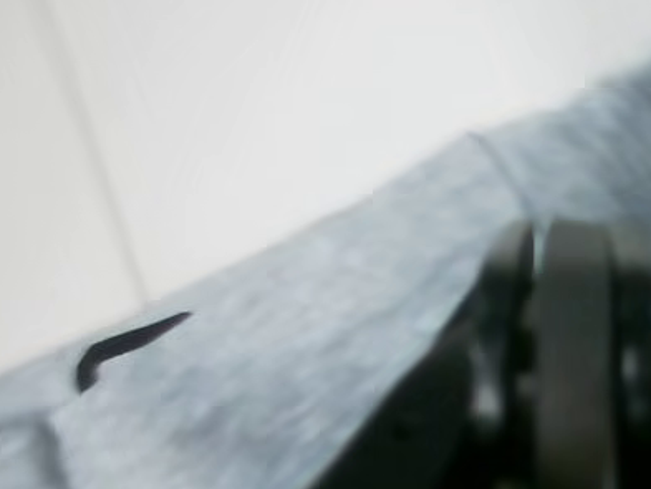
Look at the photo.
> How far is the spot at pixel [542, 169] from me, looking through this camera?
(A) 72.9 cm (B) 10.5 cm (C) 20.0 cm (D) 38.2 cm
(C)
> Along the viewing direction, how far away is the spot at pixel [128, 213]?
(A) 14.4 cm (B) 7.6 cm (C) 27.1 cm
(C)
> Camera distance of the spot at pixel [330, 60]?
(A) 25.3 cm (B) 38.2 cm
(A)
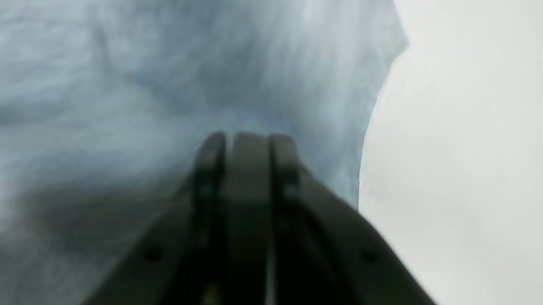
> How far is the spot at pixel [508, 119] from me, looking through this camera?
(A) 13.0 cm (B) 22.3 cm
(B)
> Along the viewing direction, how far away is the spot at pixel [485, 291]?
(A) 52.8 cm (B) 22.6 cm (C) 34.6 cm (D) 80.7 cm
(B)
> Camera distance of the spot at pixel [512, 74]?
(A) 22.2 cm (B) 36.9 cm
(A)
